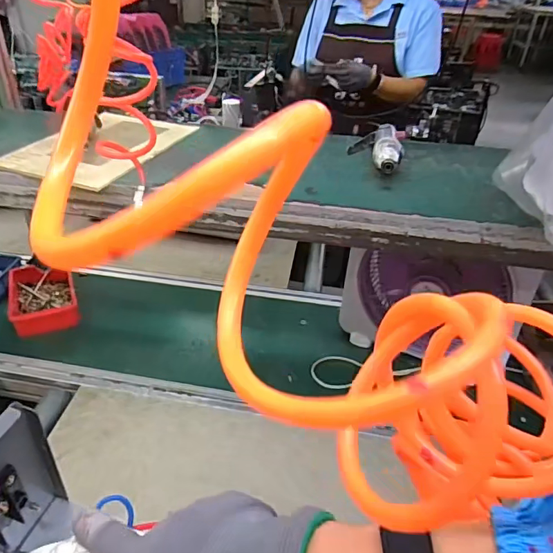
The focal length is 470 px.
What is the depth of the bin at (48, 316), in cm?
104.5
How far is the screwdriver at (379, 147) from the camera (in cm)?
75.1
